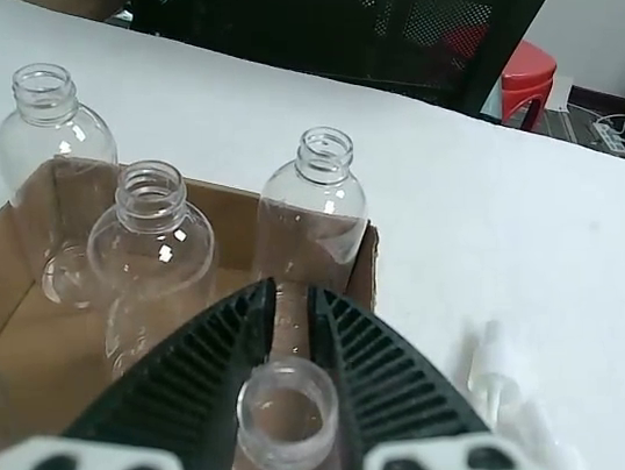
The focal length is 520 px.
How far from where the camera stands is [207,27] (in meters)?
0.60

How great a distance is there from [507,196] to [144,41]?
12.82 inches

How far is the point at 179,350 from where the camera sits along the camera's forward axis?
0.11m

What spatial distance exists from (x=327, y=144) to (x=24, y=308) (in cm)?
16.8

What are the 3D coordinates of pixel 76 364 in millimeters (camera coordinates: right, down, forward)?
(-106, 58, 237)

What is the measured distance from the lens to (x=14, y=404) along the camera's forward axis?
0.22m

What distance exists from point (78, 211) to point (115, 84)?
22.9 cm

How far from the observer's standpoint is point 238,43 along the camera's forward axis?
602mm

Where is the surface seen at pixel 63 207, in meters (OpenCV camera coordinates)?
(-0.095, -0.010, 0.201)

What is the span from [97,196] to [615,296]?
1.009ft

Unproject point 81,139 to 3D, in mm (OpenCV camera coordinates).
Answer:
(-82, -34, 187)

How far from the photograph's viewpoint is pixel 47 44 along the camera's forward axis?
421 millimetres

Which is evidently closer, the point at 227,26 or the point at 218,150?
the point at 218,150

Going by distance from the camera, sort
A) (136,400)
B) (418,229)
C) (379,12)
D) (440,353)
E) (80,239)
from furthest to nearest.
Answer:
1. (379,12)
2. (418,229)
3. (440,353)
4. (80,239)
5. (136,400)

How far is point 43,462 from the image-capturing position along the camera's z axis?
0.07 metres

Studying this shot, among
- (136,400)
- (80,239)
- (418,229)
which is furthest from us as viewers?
(418,229)

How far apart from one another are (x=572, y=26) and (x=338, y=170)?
7.221 feet

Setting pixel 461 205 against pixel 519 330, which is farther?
pixel 461 205

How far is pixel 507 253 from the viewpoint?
0.34 m

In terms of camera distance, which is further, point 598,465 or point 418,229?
point 418,229

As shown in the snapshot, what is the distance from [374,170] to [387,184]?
0.65 inches

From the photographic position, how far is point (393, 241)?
0.33 metres

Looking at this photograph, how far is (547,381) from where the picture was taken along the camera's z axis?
27.8cm
